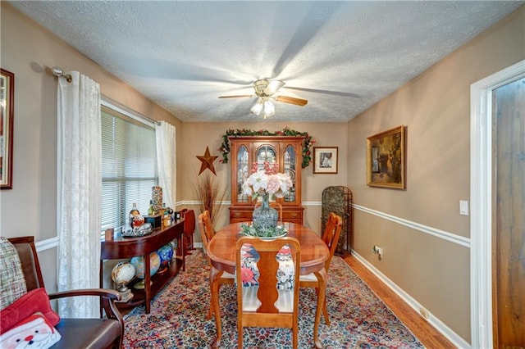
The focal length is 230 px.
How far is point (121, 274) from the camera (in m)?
2.336
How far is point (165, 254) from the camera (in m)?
2.928
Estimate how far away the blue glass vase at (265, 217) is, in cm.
207.8
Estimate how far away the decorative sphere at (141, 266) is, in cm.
253.3
